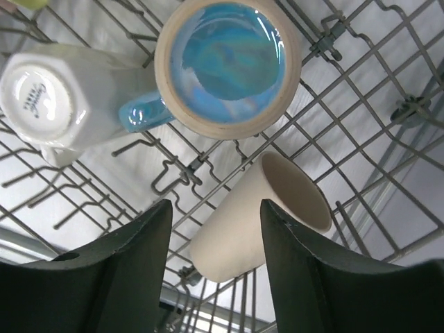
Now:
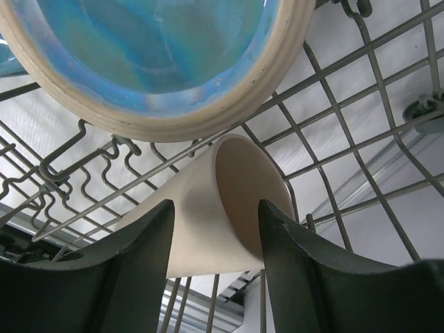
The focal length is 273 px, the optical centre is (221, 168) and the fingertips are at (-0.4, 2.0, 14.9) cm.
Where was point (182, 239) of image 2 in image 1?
[247, 231]
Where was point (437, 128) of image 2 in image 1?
[417, 121]
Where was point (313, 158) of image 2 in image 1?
[331, 162]
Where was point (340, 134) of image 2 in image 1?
[349, 143]
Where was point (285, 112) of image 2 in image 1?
[301, 129]
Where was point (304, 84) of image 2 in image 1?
[309, 107]
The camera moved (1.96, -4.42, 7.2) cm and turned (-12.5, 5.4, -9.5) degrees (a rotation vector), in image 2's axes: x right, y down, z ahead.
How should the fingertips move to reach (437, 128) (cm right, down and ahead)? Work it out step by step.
Match in image 1: (417, 121)
Lens distortion: small
With the camera's turn undone = (417, 121) rotated by (12.5, -5.4, 9.5) degrees = (398, 93)
Parallax in x = 398 - 437 = -39 px
Pixels from centre = 398 - 221 = 177 px
Depth = (focal length * move right - pixels from centre * move ahead) / parallax = (273 * 1.96 - 177 * 7.2) / (-39) = (535.08 - 1274.4) / (-39) = -739.32 / (-39) = 19.0 cm
Right of the camera ≈ 15.3 cm
Down from the camera ≈ -2.8 cm
From the fingertips = (right, down, depth) - fingertips = (15.3, -2.8, 19.0) - (-0.4, 2.0, 14.9) = (15.7, -4.8, 4.1) cm
If I closed now, would that point be between the fingertips? no
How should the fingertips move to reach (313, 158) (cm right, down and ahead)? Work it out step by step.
Match in image 1: (331, 162)
Lens distortion: small
With the camera's turn undone = (331, 162) rotated by (12.5, -5.4, 9.5) degrees = (309, 119)
Parallax in y = 119 - 158 = -39 px
Pixels from centre = 119 - 168 = -49 px
Depth = (focal length * move down - pixels from centre * move ahead) / parallax = (273 * (-4.42) - (-49) * 7.2) / (-39) = (-1206.66 - (-352.8)) / (-39) = -853.86 / (-39) = 21.9 cm
Right of the camera = (x - centre x) * depth / focal length = (313 - 221) * 21.9 / 273 = 7.4 cm
Down from the camera = (y - centre y) * depth / focal length = (158 - 168) * 21.9 / 273 = -0.8 cm
From the fingertips = (right, down, depth) - fingertips = (7.4, -0.8, 21.9) - (-0.4, 2.0, 14.9) = (7.8, -2.8, 7.0) cm
If I closed now, would that point be between the fingertips? no
